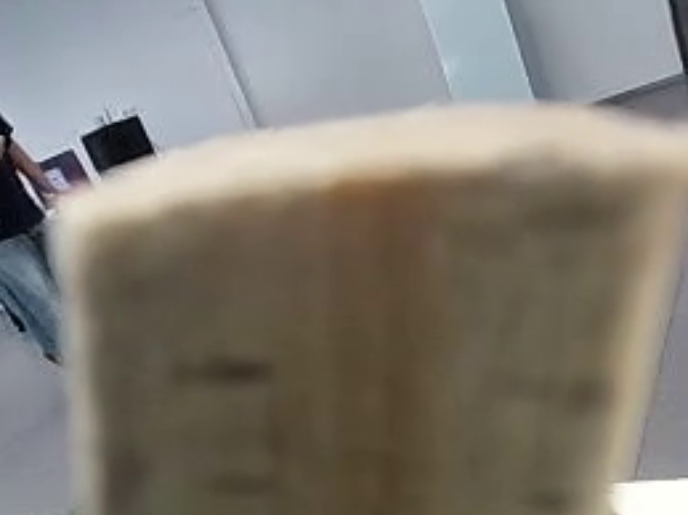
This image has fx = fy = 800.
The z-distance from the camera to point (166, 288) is 4.5 cm.
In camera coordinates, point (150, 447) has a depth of 4.7 cm.
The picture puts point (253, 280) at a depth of 4.5 cm.
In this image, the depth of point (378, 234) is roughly 4.5 cm.
